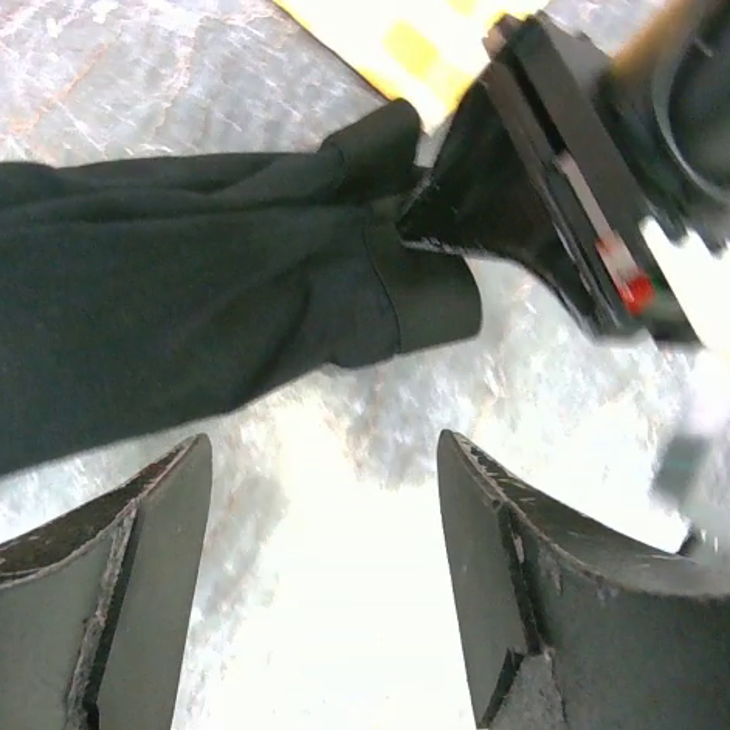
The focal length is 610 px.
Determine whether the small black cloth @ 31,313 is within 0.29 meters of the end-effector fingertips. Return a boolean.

True

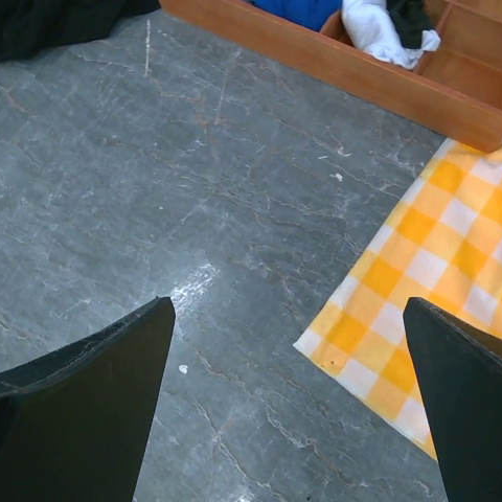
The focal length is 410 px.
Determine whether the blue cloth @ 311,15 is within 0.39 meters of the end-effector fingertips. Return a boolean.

True

